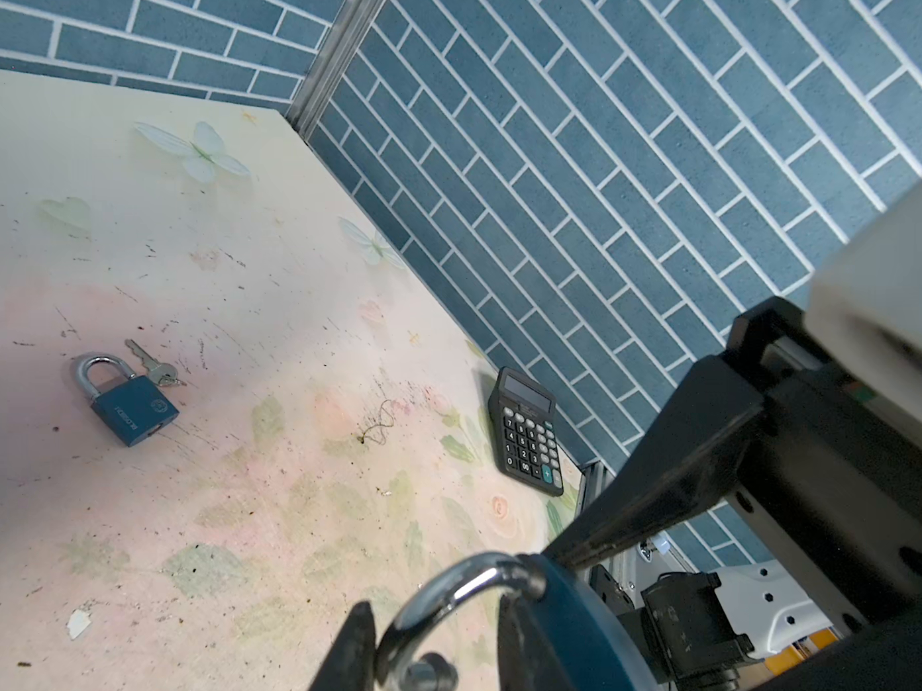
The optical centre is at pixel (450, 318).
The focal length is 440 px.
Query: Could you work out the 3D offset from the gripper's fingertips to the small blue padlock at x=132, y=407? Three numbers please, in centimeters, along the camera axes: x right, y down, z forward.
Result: (-19.9, -2.2, 20.0)
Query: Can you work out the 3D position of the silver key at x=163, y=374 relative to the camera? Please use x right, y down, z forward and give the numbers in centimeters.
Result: (-20.4, 1.0, 33.4)
